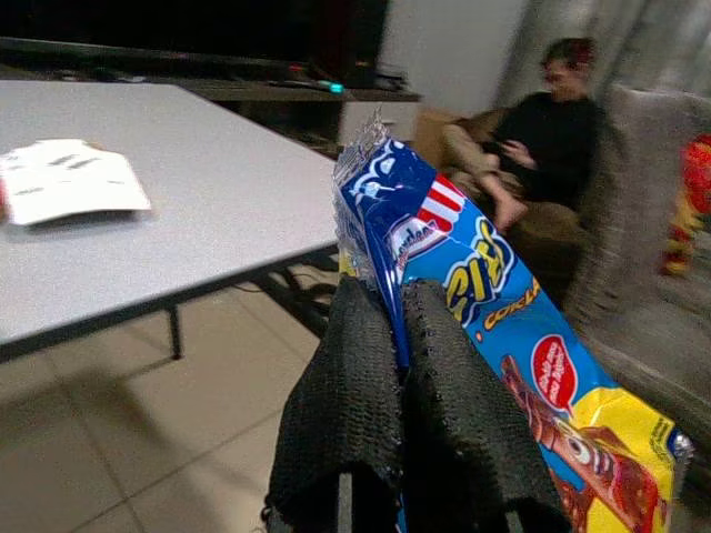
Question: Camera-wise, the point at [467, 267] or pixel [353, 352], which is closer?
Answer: Pixel [353, 352]

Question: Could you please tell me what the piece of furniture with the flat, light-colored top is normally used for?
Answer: It is a table, normally used for placing things on.

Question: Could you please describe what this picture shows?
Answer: A dark gripper holds a colorful blue and yellow snack packet beside a light-topped table, while a person in dark clothing sits in the background.

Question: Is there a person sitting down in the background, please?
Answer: Yes, there is.

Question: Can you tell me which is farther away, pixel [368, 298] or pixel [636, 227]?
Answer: Pixel [636, 227]

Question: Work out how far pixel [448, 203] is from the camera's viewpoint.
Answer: 12.3 centimetres

